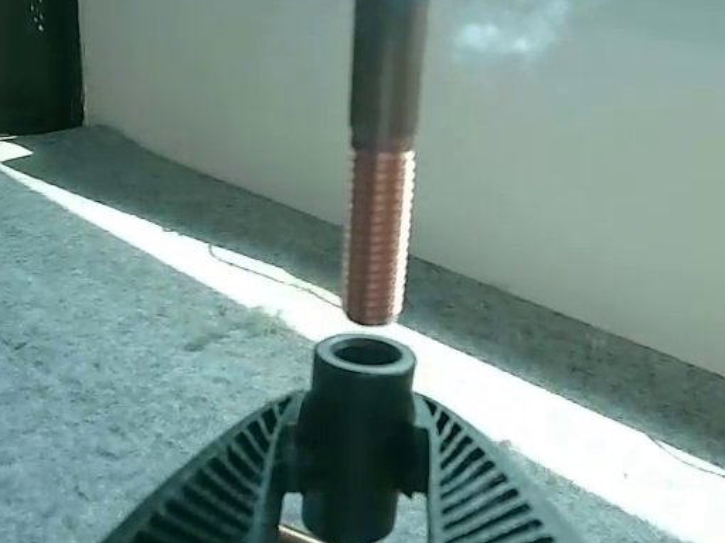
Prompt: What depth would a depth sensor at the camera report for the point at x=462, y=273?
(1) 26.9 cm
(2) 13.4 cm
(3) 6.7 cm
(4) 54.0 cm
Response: 4

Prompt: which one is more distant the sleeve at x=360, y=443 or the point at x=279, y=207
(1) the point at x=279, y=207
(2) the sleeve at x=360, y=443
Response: 1

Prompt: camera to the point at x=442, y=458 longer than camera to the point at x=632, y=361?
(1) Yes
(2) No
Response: 2

